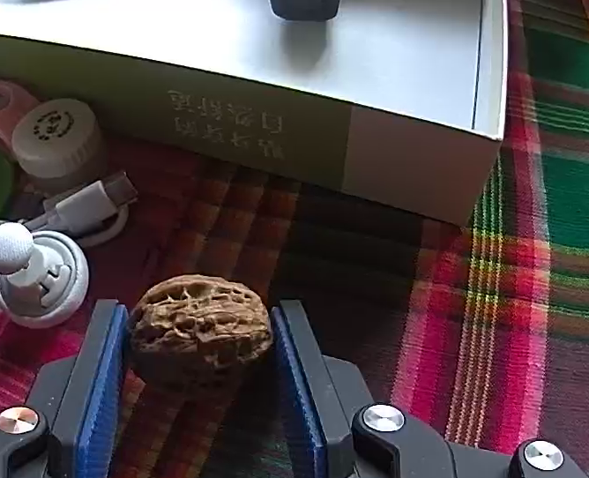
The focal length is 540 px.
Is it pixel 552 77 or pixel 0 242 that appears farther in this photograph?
pixel 552 77

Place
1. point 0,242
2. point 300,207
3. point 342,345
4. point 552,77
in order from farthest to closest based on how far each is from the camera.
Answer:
point 552,77, point 300,207, point 342,345, point 0,242

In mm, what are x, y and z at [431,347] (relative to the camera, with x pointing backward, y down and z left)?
(-132, 27, -35)

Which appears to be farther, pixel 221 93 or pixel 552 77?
pixel 552 77

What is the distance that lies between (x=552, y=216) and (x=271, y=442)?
104 mm

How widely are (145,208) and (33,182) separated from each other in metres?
0.04

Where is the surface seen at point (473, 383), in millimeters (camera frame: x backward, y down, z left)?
(-127, 36, -45)

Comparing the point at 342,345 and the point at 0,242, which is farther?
the point at 342,345

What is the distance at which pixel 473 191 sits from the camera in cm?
13.6

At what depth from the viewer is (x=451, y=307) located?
0.452 feet

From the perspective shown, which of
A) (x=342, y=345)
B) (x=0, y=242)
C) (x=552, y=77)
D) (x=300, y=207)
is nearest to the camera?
(x=0, y=242)

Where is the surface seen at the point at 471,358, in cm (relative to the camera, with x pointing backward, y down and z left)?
(-13.0, 3.0, -4.5)

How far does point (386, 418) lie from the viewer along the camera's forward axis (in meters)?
0.09

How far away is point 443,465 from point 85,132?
0.12m

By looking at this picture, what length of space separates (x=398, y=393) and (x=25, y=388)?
0.09 metres

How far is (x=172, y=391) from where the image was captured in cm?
11.3

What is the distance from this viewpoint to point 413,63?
0.19 metres

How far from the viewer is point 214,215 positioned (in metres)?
0.15

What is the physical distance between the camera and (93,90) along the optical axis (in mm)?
150

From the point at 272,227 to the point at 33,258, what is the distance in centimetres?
6.5

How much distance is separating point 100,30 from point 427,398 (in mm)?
181

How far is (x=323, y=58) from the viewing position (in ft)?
0.62

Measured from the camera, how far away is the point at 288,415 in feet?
0.33
